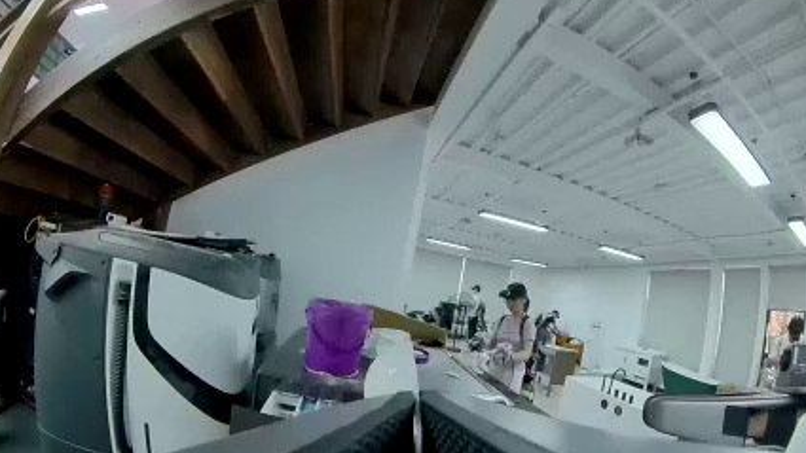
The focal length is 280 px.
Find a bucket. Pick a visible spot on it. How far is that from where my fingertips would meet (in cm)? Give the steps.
Where the fingertips would meet: pixel (429, 383), depth ≈ 11.0 cm
Bucket: pixel (338, 325), depth ≈ 62.8 cm
Forward = object depth - fingertip depth = 62.8 - 11.0 = 51.8 cm
Right of the fingertips ≈ -16.9 cm
Down from the fingertips ≈ 11.2 cm
Straight-line distance = √(forward² + right² + down²) = √(51.8² + (-16.9)² + 11.2²) = 55.6 cm
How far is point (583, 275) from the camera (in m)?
6.06
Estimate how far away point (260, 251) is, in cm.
184.3
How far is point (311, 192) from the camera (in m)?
1.94
